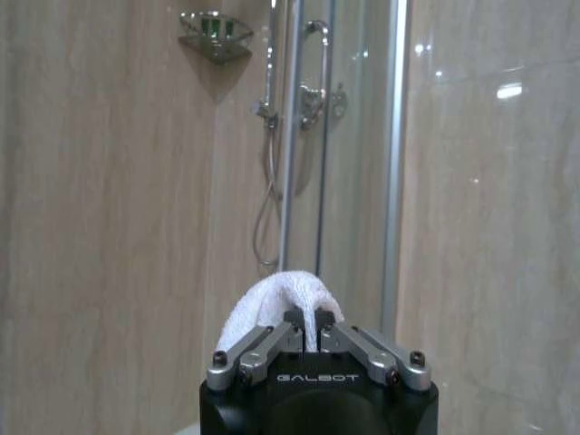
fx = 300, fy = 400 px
[request] Let me know how far beyond the towel at <275, 308> the spot at pixel <53, 226> sits along the viewing direction. In inches, please.
[reply] 27.7 inches
[request] Camera-to-spot at pixel <214, 157> range? In inches, please.
[reply] 54.8 inches
[request] what depth is the spot at pixel <43, 190> at
In inches, please.
[reply] 35.6 inches
